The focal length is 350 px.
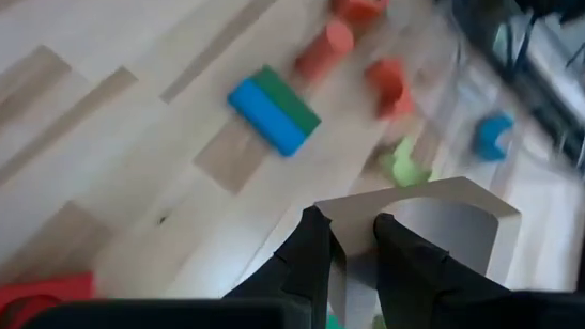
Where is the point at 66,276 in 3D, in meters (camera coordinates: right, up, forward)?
(-0.148, -0.074, 0.237)

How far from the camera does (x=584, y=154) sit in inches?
21.64

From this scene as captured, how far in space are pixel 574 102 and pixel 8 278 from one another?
0.769 metres

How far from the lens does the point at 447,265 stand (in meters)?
0.067

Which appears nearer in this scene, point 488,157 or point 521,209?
point 488,157

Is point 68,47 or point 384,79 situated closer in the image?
point 68,47

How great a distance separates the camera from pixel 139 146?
274mm

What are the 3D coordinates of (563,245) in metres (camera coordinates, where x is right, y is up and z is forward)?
(0.418, -0.125, 0.495)

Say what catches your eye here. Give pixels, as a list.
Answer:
- pale arch block [430,224]

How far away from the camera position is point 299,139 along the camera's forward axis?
12.60 inches

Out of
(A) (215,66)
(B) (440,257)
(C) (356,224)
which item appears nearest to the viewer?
(B) (440,257)

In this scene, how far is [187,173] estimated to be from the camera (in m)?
0.284

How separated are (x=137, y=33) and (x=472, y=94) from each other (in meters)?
0.424

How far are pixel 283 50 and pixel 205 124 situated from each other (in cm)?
11.6

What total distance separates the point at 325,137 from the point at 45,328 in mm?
322

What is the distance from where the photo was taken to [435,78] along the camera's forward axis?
0.446m

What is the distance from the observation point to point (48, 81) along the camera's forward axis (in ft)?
0.846

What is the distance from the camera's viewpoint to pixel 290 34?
14.12 inches
